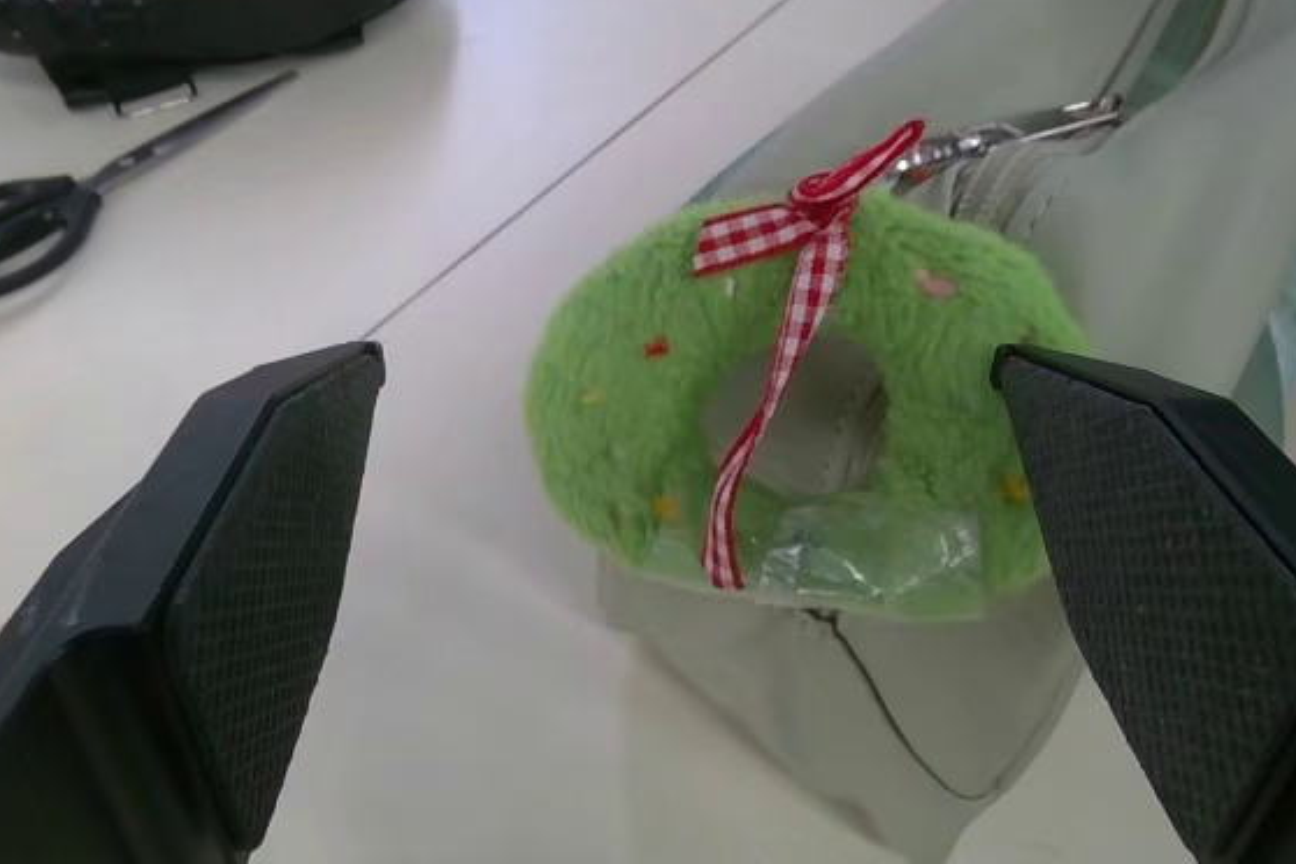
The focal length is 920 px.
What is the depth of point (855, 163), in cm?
12.4
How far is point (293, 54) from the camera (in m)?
0.44
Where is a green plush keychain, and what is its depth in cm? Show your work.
Location: (841, 277)
Edge pixels: (562, 512), (1071, 320)
Size in the image = sqrt((1071 - 562)^2 + (512 - 320)^2) = 544 px
Real size: about 7.6 cm
Depth = focal length * real size / size in the image = 920 * 7.6 / 544 = 12.9 cm
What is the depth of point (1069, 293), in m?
0.12
